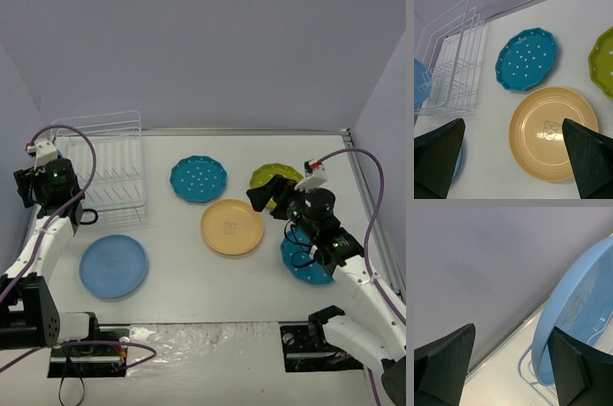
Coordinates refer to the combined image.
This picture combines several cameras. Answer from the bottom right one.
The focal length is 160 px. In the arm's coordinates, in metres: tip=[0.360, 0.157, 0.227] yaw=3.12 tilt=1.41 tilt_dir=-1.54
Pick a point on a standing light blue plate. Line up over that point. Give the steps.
Standing light blue plate: pixel (589, 306)
Where the gripper would land: (545, 367)
Gap right in the image ≈ 0.086 m
Gap up in the image ≈ 0.056 m
Image right, in the arm's axes = (cos(yaw), sin(yaw)) = (cos(3.12), sin(3.12)) = (-1.000, 0.022)
Image up, in the arm's axes = (-sin(yaw), cos(yaw)) = (-0.022, -1.000)
Move = gap right * image right + gap up * image up = 0.086 * (-1.000, 0.022) + 0.056 * (-0.022, -1.000) = (-0.087, -0.054) m
New position = tip + move = (0.360, 0.157) + (-0.087, -0.054) = (0.273, 0.103) m
Length of the move = sqrt((-0.087)^2 + (-0.054)^2) = 0.102 m
Lined up before the move (within 0.02 m)? 0.102 >= 0.02, so no
